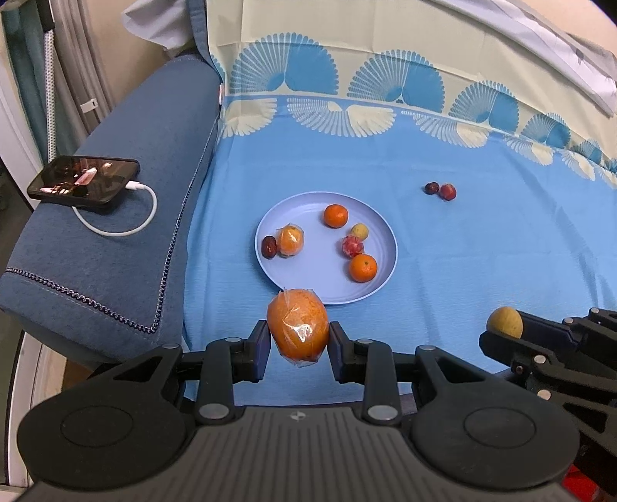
To slide the phone horizontally in the image until it touches the orange seen at <363, 265>, which way does the phone move, right or left? Right.
If the gripper always grabs whichever remaining object is closest to the camera, would it grab the red fruit seen at <352, 245> later than the phone? Yes.
If I drag the red fruit seen at <352, 245> straight away from the phone, which way does it move in the image, left or right? Right.
If a loop walks image rows from top to bottom, which of the phone or the orange seen at <363, 265> does it hit first? The phone.
Turn the image a quarter turn counterclockwise. Which of the orange seen at <363, 265> or the phone would then be further right? The orange.
